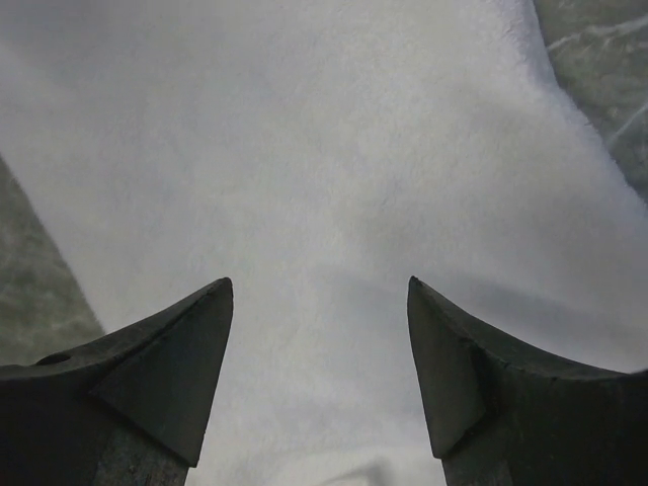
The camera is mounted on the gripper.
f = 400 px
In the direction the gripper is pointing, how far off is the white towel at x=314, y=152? 9.6 centimeters
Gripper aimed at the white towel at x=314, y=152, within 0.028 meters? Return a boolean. True
